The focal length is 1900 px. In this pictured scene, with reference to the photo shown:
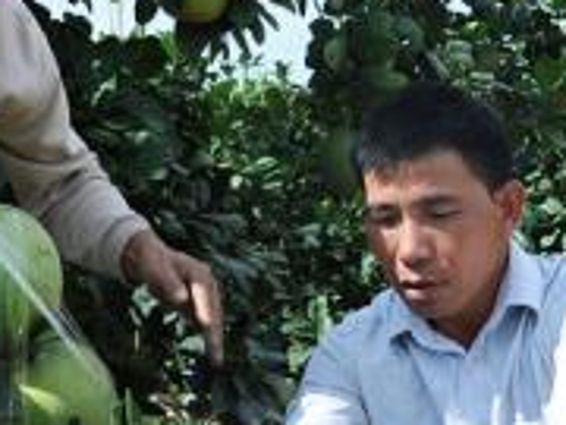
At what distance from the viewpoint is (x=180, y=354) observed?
407cm

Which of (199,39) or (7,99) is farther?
(199,39)

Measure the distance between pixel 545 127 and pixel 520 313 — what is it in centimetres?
175

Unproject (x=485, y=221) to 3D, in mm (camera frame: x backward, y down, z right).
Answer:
(-2682, 13, 287)

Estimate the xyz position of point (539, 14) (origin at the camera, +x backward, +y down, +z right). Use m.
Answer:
(-4.85, -0.51, 0.65)

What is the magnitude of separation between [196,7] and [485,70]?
923 millimetres

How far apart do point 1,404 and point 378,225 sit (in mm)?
680

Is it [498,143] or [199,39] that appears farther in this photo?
[199,39]

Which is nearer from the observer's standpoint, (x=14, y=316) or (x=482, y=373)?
(x=14, y=316)

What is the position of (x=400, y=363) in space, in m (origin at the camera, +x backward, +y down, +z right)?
(-2.76, 0.22, 0.17)

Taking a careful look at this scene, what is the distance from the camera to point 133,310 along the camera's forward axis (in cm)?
388

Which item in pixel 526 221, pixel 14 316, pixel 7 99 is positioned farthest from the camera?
pixel 526 221

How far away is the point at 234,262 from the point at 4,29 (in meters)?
1.11

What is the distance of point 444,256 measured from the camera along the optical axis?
263 centimetres

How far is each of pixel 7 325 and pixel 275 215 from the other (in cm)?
240

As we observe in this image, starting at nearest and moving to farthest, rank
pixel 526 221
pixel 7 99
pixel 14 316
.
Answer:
pixel 14 316 → pixel 7 99 → pixel 526 221

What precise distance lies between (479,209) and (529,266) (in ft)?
0.52

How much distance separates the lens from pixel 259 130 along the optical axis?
5.76 meters

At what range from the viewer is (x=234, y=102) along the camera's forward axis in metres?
5.84

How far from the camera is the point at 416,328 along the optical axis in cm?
275

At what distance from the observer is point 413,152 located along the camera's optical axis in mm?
2626

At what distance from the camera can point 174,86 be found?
13.7ft

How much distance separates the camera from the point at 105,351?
12.2ft
